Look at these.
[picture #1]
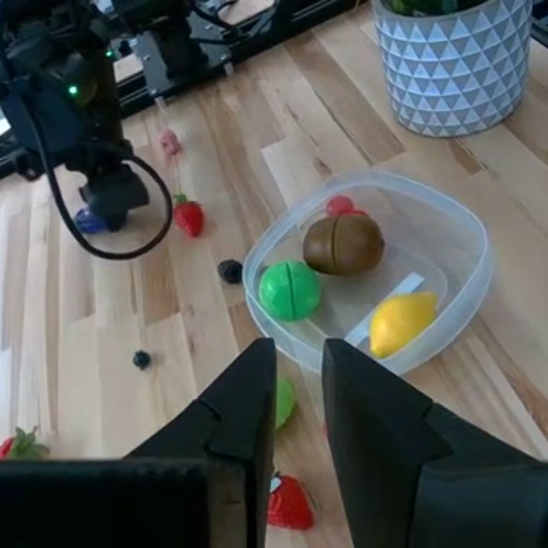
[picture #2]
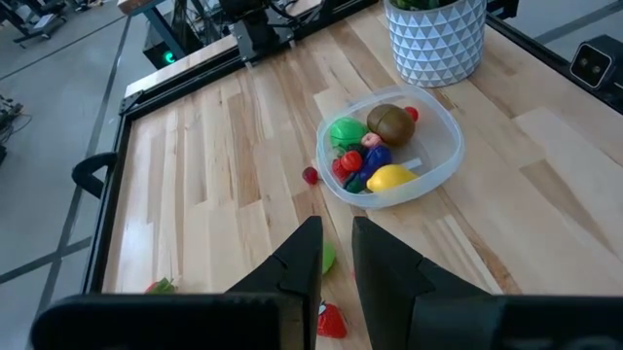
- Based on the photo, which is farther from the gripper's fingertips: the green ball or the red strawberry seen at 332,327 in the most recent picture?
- The green ball.
